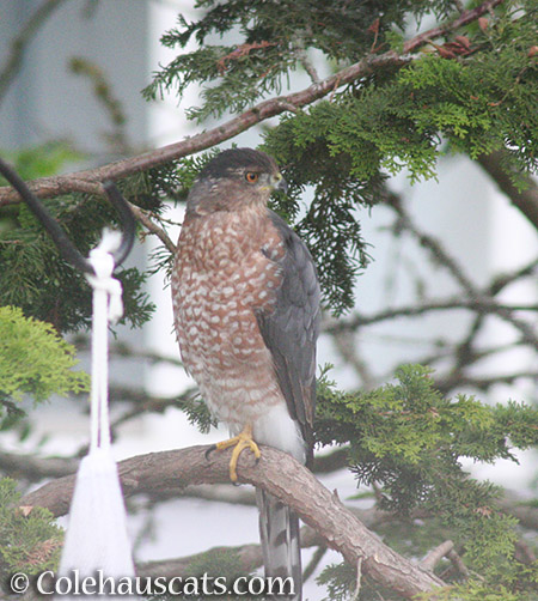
**Question:** Now determine: the hanging cord or the spot at pixel [263, 262], which is farther from the camera? Answer in JSON.
**Answer:** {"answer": "spot at pixel [263, 262]"}

**Question:** From where this photo was taken, how far away is the spot at pixel [323, 422]? In centimeters, please. Answer in JSON.
**Answer:** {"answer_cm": 116}

**Question:** I'd like to know the distance between the hanging cord at [101, 331] and the spot at pixel [263, 262]. In centimeters, please. Answer in JSON.
**Answer:** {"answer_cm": 26}

